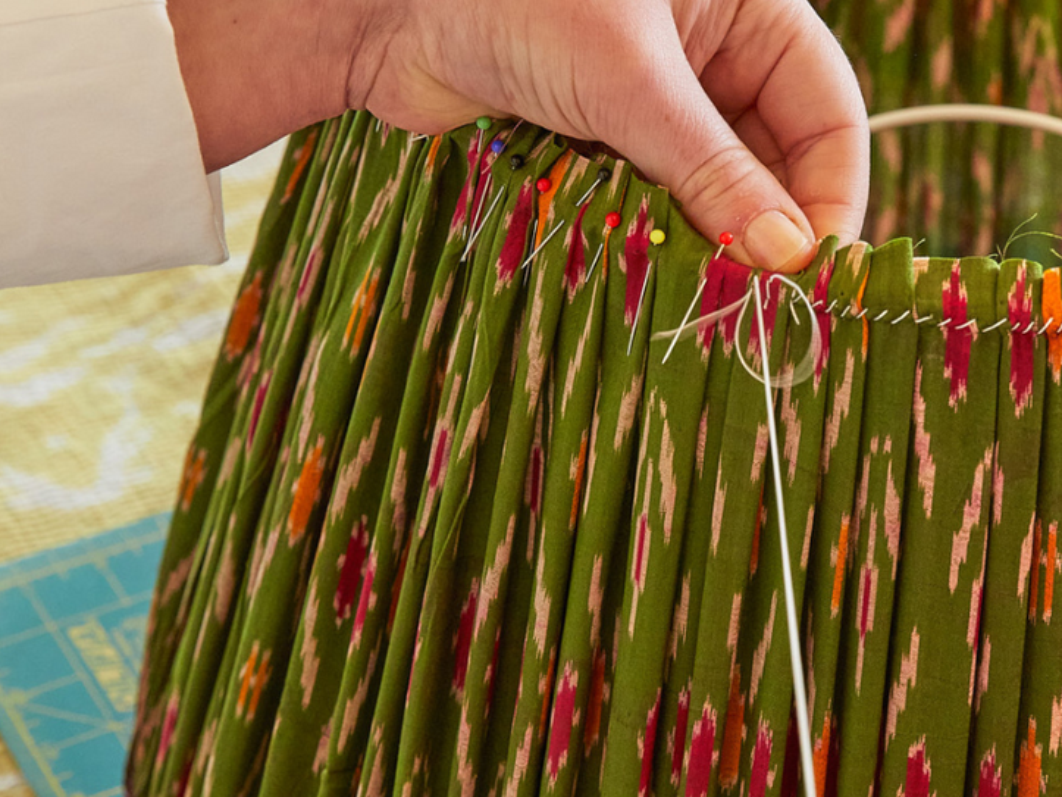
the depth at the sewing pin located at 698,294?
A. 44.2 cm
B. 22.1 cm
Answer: A. 44.2 cm
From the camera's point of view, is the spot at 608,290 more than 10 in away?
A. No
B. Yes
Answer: B. Yes
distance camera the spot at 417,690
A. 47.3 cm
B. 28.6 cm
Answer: A. 47.3 cm
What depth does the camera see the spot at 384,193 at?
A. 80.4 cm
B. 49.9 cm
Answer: B. 49.9 cm
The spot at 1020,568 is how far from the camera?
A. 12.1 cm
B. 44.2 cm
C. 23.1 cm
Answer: B. 44.2 cm
